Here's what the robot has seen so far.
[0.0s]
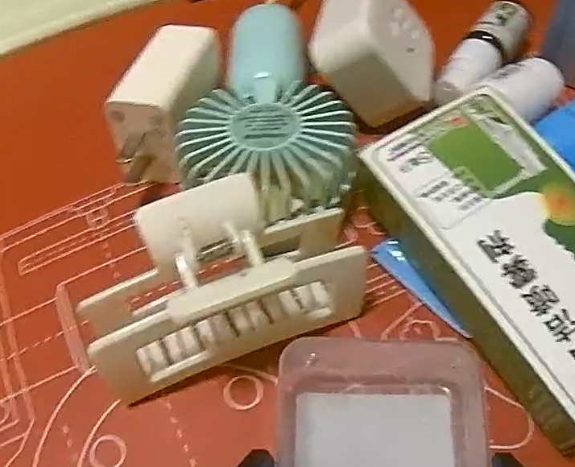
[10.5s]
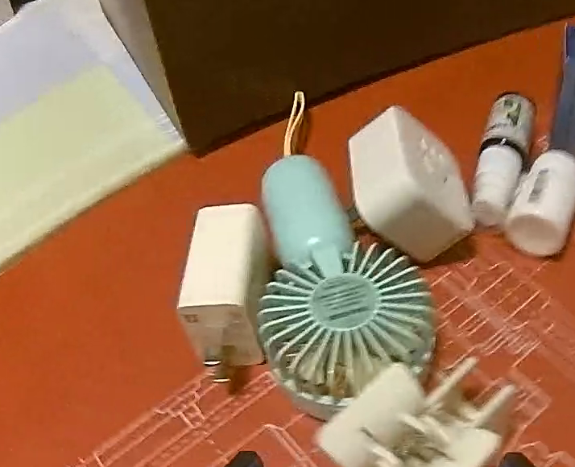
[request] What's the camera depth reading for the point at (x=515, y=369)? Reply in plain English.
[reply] 21.3 cm.
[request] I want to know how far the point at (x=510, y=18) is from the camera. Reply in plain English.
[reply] Roughly 36.8 cm from the viewpoint.
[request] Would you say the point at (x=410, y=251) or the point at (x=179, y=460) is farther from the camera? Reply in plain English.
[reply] My answer is the point at (x=410, y=251).
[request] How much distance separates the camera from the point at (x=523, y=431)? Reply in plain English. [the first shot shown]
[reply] The camera is 16.9 cm from the point at (x=523, y=431).
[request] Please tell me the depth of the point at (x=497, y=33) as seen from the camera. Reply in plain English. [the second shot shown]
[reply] Maybe 37.2 cm.
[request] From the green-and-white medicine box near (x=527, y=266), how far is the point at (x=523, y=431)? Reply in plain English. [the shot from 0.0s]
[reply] Close to 5.3 cm.
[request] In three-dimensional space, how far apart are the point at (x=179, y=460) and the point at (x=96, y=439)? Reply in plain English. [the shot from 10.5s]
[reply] I'd say 3.9 cm.
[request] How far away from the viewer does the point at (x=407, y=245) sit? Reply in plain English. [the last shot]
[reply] Looks like 24.0 cm.
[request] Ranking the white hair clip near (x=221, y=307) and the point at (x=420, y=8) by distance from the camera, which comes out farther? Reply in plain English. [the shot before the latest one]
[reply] the point at (x=420, y=8)
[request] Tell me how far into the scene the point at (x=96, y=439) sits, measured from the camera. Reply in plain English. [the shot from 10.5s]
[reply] Approximately 22.2 cm.
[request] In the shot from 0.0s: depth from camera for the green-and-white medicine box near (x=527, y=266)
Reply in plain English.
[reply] Depth: 16.4 cm.
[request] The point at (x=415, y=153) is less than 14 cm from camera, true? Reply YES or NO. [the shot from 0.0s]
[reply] NO
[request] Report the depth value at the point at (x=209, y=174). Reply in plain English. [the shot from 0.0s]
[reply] Its depth is about 19.5 cm.
